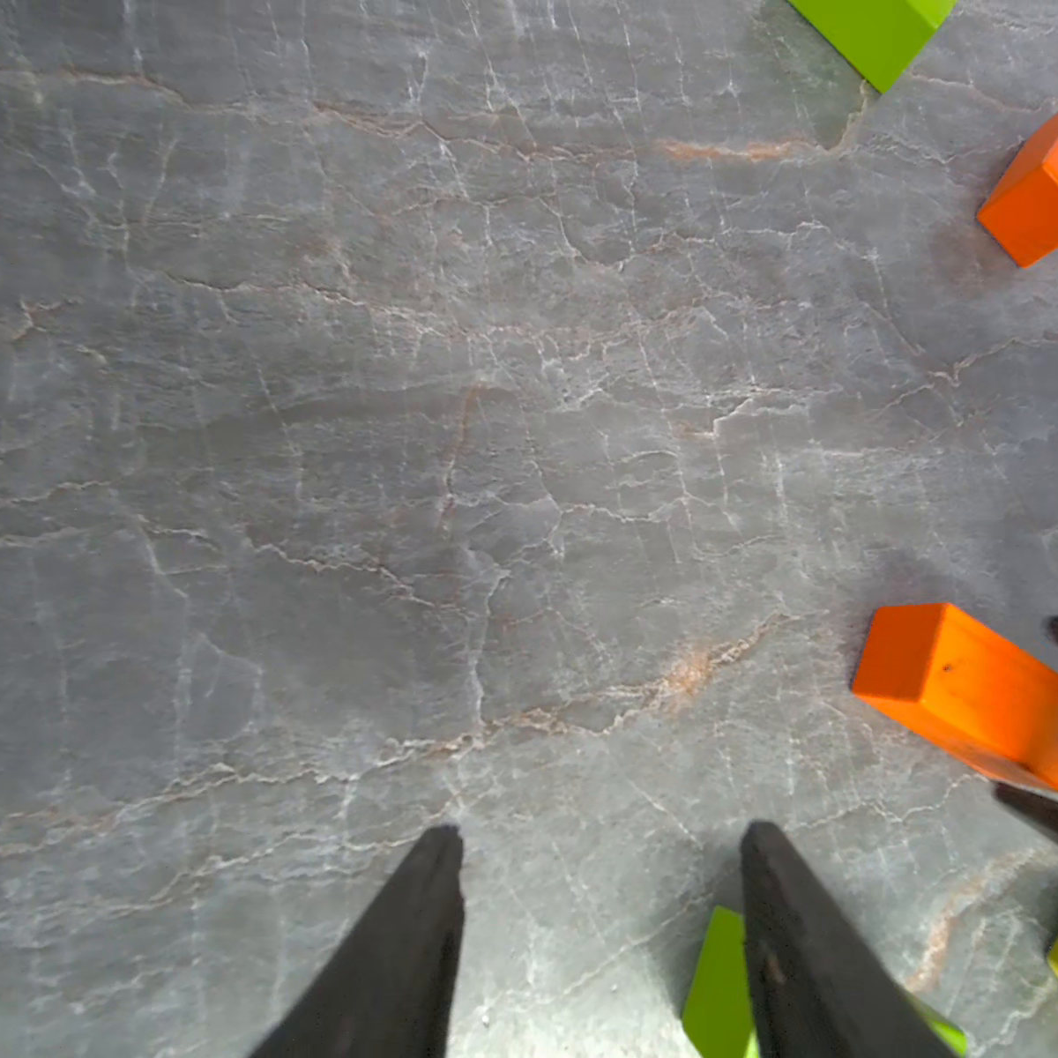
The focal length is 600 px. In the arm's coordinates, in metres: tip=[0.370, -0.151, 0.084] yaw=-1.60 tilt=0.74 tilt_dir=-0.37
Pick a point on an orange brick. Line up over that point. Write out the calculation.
Orange brick: pixel (949, 677)
Spot straight below the gripper: (514, 781)
Gap right in the image ≈ 0.116 m
Gap up in the image ≈ 0.025 m
Image right, in the arm's axes = (cos(yaw), sin(yaw)) = (cos(-1.60), sin(-1.60)) = (-0.029, -1.000)
Image up, in the arm's axes = (-sin(yaw), cos(yaw)) = (1.000, -0.029)
Move = gap right × image right + gap up × image up = 0.116 × (-0.029, -1.000) + 0.025 × (1.000, -0.029) = (0.022, -0.117) m
New position = tip + move = (0.370, -0.151) + (0.022, -0.117) = (0.392, -0.268) m
Distance to move = √(0.022² + (-0.117)²) = 0.119 m
Lined up before the move (within 0.02 m)? 0.119 ≥ 0.02, so no
